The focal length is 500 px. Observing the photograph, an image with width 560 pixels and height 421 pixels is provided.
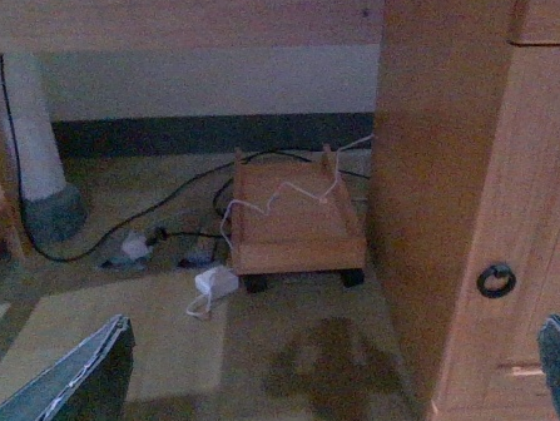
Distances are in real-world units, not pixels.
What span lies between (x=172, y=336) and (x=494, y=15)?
2.297 feet

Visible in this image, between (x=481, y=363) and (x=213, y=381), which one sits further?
(x=213, y=381)

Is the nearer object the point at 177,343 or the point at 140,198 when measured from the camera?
the point at 177,343

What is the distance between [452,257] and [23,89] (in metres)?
0.878

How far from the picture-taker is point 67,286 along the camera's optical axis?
101.8cm

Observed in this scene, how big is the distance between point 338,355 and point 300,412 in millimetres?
133

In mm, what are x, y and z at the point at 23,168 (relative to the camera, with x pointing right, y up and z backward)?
(-547, 89, -1073)

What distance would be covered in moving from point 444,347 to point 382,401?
0.675 ft

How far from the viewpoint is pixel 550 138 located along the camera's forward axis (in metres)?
0.434

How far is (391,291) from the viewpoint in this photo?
83.3 centimetres

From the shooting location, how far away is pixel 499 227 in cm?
48.5

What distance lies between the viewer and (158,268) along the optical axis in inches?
41.89

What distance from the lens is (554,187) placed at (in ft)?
1.503

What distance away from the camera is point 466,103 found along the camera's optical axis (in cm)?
50.1

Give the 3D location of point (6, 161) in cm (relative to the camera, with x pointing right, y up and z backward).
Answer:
(-54.3, 9.8, -100.1)

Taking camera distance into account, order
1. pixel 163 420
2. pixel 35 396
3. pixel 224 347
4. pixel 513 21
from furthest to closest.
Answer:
pixel 224 347
pixel 163 420
pixel 513 21
pixel 35 396

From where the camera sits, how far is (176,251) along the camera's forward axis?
1120 millimetres

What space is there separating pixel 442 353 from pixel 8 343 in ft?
2.386

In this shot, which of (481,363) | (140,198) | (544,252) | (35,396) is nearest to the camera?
(35,396)

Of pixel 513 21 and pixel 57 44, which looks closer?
pixel 513 21

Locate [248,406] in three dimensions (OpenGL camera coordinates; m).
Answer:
(-0.046, -0.291, -0.732)

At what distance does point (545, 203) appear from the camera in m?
0.467

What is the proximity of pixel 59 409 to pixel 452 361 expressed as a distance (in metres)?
0.569
